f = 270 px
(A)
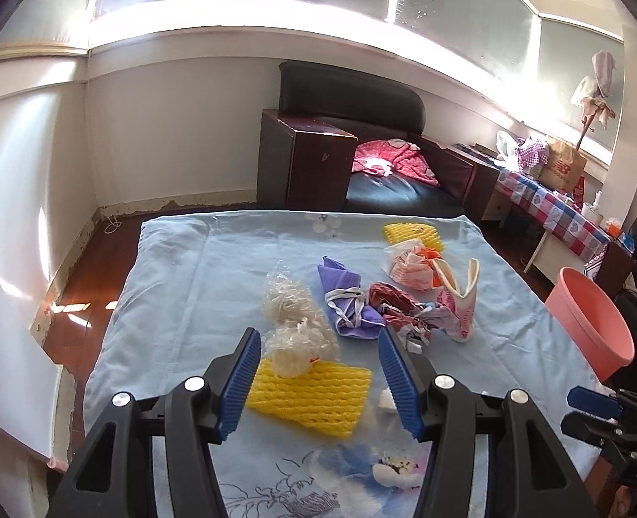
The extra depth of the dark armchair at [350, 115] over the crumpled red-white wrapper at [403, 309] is 899 mm.
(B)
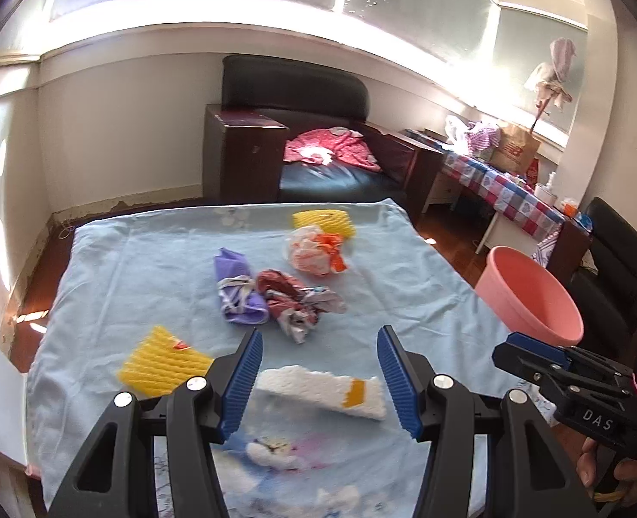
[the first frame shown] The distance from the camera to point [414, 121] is 1237 mm.
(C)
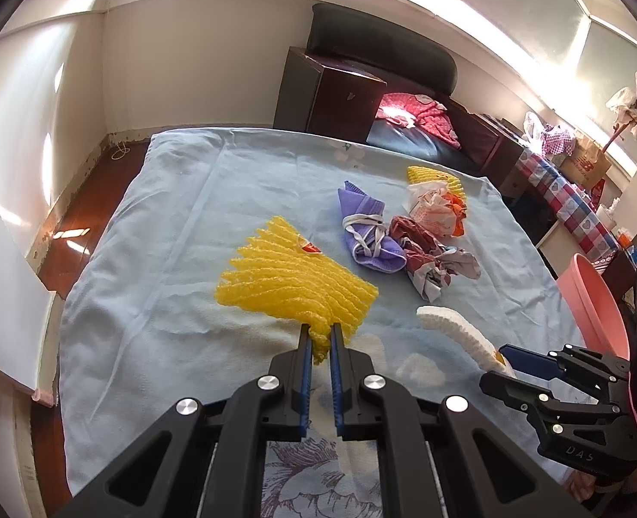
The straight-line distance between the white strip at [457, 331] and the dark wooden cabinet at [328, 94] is 637 mm.
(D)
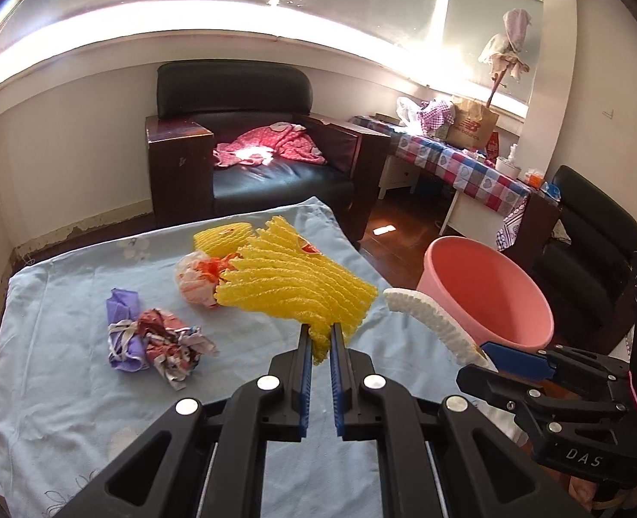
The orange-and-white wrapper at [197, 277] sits 238 mm from the camera.
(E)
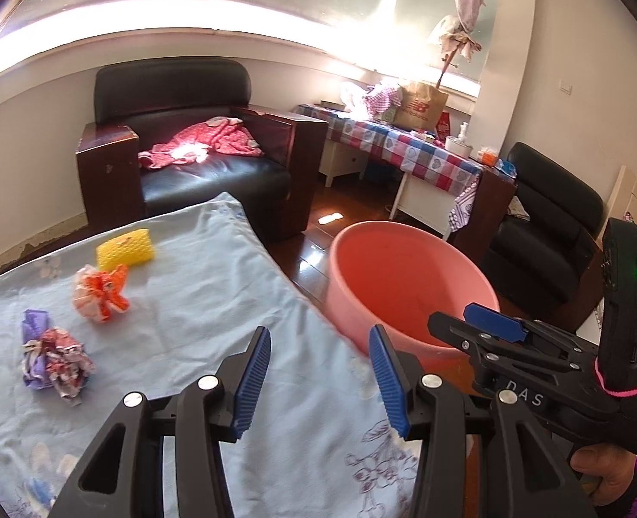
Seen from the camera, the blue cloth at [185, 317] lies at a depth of 234 mm.
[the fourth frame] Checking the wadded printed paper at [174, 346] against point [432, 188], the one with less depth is the wadded printed paper at [174, 346].
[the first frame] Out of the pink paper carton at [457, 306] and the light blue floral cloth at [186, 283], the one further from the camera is the light blue floral cloth.
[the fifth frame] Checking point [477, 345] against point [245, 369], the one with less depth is point [245, 369].
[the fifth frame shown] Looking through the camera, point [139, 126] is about 813 mm away.
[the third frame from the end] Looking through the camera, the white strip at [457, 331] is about 150 mm away.
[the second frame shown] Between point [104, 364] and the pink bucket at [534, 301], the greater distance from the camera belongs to the pink bucket at [534, 301].
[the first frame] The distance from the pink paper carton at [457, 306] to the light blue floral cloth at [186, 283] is 245 mm.
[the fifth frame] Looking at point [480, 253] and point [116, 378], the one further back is point [480, 253].
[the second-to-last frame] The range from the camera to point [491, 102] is 1434 mm.
